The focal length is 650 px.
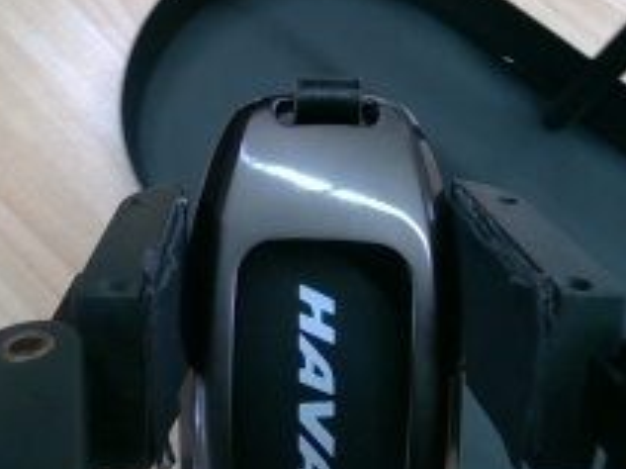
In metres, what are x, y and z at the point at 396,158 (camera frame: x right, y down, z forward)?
(0.012, -0.011, 0.097)

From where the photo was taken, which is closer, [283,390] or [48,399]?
[48,399]

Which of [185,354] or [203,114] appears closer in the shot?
[185,354]

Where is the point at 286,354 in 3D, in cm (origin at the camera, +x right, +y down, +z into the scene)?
(-0.4, 1.6, 8.7)

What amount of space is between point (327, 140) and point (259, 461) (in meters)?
0.046

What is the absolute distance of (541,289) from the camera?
2.89 inches

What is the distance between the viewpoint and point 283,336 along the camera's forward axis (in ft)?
0.286

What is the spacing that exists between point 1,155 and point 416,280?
23.0cm

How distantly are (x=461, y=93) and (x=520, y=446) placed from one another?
8.60 inches

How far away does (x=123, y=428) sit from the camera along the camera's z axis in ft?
0.243

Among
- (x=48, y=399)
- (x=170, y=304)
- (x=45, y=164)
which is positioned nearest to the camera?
(x=48, y=399)

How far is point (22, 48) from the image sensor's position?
10.78 inches

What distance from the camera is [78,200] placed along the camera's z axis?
259mm

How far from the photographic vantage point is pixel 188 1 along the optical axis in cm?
26.5

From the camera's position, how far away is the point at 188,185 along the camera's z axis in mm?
262

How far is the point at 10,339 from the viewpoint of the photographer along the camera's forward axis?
2.62 inches

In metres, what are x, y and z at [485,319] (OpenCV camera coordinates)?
(0.022, 0.011, 0.086)

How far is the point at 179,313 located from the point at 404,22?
0.749 feet

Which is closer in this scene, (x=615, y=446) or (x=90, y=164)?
(x=615, y=446)

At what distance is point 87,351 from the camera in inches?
2.80

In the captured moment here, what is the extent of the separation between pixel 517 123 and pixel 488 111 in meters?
0.013

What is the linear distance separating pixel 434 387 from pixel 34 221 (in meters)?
0.214

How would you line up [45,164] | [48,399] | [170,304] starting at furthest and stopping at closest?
[45,164] > [170,304] > [48,399]
